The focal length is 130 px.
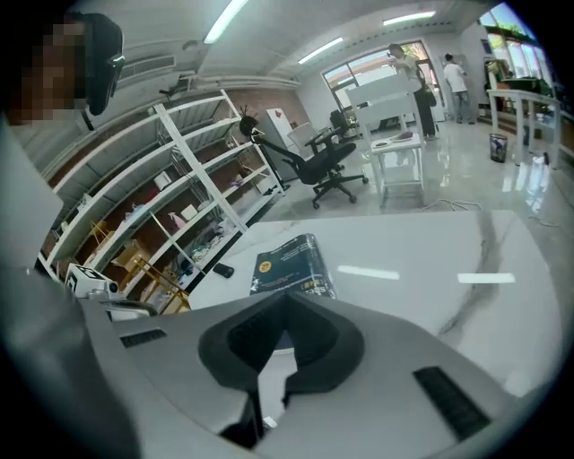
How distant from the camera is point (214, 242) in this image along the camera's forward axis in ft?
5.091

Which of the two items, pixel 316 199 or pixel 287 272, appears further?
pixel 316 199

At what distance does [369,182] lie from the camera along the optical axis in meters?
1.265

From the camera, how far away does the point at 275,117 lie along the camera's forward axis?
2.194 meters

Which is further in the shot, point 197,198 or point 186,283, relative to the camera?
point 197,198

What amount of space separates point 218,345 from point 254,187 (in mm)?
2685

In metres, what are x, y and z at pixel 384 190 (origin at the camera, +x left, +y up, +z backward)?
(-0.837, 0.314, -1.016)

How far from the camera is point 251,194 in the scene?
2.484 meters

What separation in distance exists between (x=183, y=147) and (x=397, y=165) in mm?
2285

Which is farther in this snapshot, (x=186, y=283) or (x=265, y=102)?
(x=265, y=102)

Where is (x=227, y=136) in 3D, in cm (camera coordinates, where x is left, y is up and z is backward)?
(106.4, 157.9, -201.1)

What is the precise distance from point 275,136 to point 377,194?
2.185 meters

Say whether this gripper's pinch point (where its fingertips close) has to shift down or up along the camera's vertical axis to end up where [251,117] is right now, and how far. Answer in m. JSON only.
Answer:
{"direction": "up", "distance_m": 0.962}

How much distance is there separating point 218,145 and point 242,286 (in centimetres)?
246.7

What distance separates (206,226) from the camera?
1.886 m

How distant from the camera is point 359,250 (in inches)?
11.19

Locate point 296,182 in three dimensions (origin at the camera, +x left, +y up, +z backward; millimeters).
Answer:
(-163, 856, -2552)

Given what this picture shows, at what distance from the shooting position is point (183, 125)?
4.794 ft

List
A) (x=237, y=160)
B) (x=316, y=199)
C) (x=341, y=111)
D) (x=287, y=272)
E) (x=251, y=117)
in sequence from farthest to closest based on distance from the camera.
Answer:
(x=341, y=111)
(x=237, y=160)
(x=316, y=199)
(x=251, y=117)
(x=287, y=272)

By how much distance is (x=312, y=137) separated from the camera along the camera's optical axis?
1.516 metres

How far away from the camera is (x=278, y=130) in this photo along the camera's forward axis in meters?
2.251

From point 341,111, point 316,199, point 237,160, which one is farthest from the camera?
point 341,111

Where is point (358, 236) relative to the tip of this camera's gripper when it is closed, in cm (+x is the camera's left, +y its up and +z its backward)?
(-18.2, 2.9, -20.9)

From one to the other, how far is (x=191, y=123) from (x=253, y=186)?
1.548 meters

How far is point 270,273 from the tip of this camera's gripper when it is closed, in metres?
0.199

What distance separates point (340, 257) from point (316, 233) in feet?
0.403

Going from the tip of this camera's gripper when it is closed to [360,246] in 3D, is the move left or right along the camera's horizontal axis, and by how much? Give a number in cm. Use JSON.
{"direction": "right", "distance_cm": 17.3}
